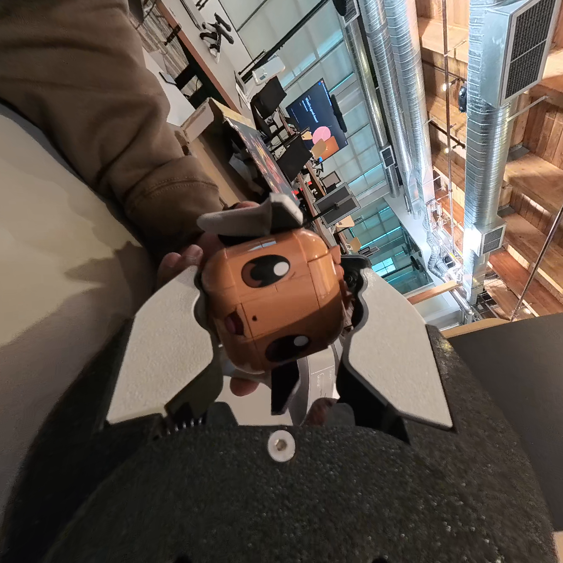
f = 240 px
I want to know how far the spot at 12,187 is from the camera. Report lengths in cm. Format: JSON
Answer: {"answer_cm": 16.2}
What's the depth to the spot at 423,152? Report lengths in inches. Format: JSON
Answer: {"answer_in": 187.4}
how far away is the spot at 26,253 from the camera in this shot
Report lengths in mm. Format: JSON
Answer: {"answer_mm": 152}
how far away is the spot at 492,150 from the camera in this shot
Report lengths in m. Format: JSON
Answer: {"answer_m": 2.632}
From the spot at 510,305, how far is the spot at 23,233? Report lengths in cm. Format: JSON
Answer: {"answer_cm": 664.7}
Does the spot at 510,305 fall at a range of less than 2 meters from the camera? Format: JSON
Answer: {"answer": false}
